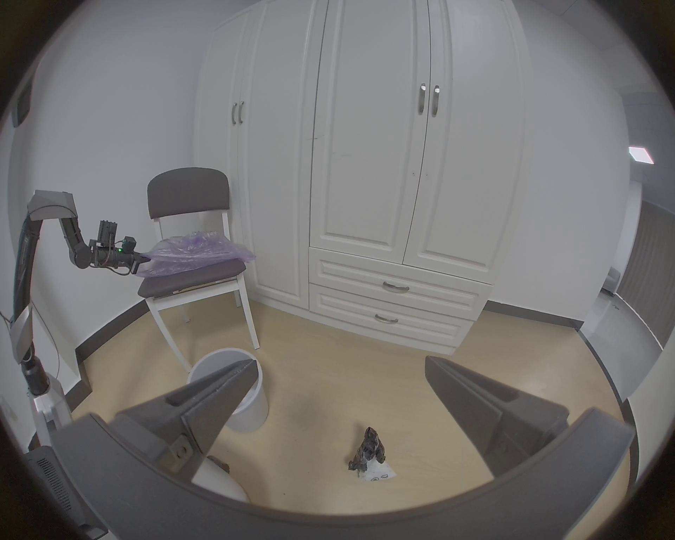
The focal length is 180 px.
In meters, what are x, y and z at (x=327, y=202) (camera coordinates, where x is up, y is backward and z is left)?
(0.266, -0.686, 0.039)

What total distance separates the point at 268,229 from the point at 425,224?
68.4 centimetres

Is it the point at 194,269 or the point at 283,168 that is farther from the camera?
the point at 283,168

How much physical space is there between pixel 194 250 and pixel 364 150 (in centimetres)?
73.0

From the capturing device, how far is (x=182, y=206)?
2.095ft

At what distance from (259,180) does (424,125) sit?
69.4cm

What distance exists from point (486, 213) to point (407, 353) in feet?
2.345

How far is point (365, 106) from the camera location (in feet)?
1.603

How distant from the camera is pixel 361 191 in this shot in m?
0.629

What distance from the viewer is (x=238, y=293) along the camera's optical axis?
0.993 metres

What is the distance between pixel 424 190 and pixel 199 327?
125.0cm

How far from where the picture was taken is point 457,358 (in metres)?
0.799

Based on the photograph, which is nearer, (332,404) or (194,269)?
(194,269)

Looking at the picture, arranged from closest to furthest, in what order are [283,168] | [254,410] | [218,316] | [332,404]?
[254,410] < [332,404] < [283,168] < [218,316]

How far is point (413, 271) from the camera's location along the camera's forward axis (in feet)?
2.247

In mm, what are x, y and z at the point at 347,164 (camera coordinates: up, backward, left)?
(383, -599, -37)

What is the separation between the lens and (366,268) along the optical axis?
2.443ft

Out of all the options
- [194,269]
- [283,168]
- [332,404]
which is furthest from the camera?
[283,168]

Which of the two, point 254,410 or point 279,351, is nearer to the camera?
point 254,410

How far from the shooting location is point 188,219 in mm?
1063

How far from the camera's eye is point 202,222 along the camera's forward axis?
962 mm

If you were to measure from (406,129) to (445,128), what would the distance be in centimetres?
13.1

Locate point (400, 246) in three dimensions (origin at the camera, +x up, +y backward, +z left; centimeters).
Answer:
(9.2, -66.8, -24.0)
